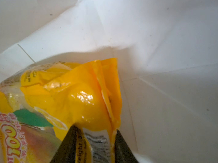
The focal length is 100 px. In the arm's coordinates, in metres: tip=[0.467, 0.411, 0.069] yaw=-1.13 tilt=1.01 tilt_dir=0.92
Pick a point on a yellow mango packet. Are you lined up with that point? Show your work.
Yellow mango packet: at (77, 97)
Where the gripper would land, going straight down: (96, 131)
Error right in the image ≈ 0.006 m (measured parallel to the ground, though from here the point appears left of the landing spot)
Error up in the image ≈ 0.025 m
Image right, in the arm's axes = (cos(yaw), sin(yaw)) = (cos(-1.13), sin(-1.13)) = (0.427, -0.904)
Image up, in the arm's axes = (-sin(yaw), cos(yaw)) = (0.904, 0.427)
Move = error right · image right + error up · image up = 0.006 · (0.427, -0.904) + 0.025 · (0.904, 0.427) = (0.025, 0.005) m
Target = tip + move = (0.467, 0.411) + (0.025, 0.005) = (0.492, 0.416) m
Distance to move = √(0.025² + 0.005²) = 0.025 m
Lined up (within 0.02 m)? 0.025 ≥ 0.02, so no
